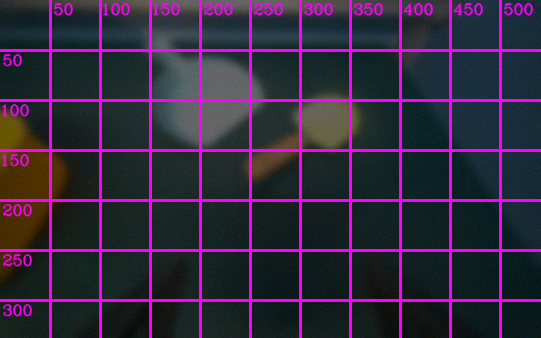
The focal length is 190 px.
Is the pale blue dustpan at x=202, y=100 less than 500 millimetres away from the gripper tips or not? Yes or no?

yes

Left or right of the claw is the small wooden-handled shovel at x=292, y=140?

right

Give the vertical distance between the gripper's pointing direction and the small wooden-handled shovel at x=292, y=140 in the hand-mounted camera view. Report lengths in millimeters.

up by 8 millimetres

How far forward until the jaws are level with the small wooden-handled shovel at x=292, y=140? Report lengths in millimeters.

around 158 millimetres

